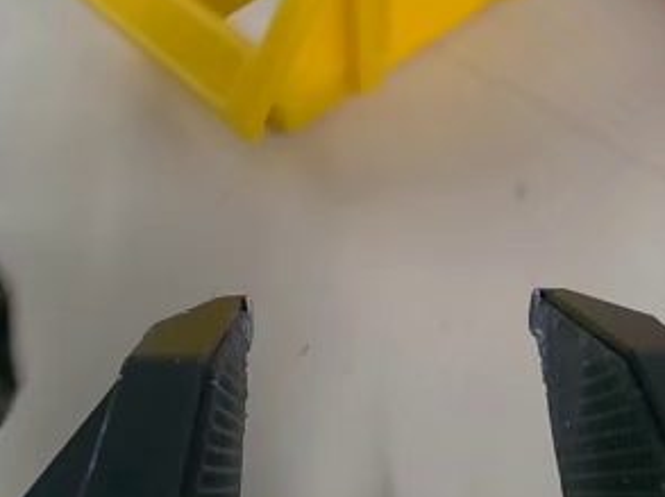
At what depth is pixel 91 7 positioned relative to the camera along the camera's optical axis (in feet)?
1.163

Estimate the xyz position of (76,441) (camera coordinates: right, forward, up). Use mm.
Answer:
(-19, 68, -15)

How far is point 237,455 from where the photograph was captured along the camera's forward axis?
0.081 metres

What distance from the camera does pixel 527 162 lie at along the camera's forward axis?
0.328 m

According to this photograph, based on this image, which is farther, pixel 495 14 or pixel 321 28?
pixel 495 14

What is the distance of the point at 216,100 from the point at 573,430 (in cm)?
24.7

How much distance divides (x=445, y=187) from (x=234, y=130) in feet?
0.254

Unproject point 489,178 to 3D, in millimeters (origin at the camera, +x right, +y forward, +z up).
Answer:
(57, 324, 25)

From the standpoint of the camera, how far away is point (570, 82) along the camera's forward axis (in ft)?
1.160

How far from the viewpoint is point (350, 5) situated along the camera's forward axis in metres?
0.304

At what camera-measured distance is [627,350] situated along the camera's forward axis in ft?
0.246

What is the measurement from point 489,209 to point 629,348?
242 mm

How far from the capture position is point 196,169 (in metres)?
0.328

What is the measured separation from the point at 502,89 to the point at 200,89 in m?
0.118

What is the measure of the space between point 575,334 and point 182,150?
264 mm

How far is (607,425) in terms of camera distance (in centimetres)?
7.6

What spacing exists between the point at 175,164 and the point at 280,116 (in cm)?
4.2

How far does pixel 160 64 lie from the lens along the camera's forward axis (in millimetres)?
363

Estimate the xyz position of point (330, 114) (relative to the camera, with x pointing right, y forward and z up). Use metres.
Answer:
(-0.001, 0.343, 0.051)
